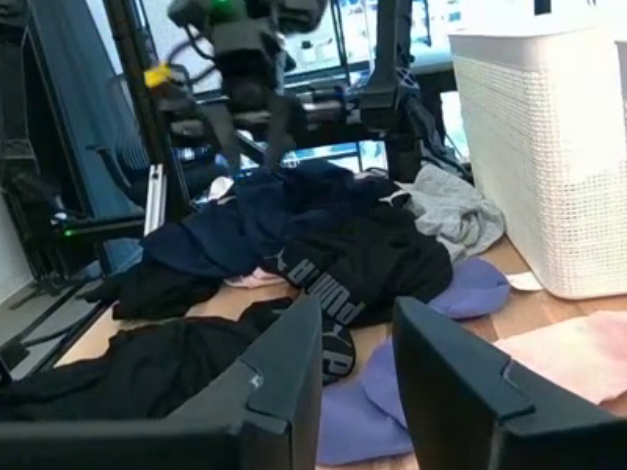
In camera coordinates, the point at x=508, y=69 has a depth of 392 millimeters.
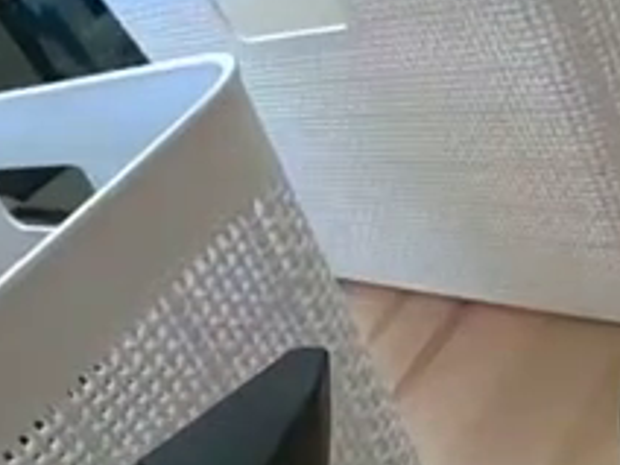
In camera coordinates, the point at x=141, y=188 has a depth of 200 millimeters.
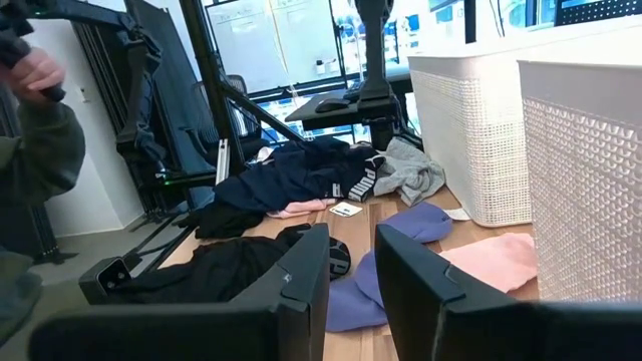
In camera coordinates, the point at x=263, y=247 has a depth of 412 millimeters.
